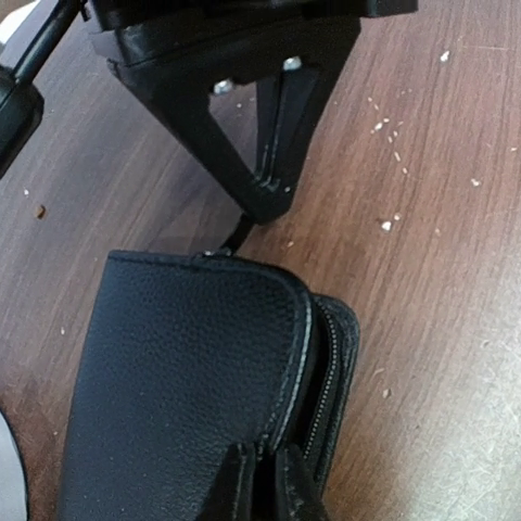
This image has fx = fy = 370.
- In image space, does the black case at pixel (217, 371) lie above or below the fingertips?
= above
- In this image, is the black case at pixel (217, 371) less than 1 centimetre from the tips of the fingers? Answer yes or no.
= no
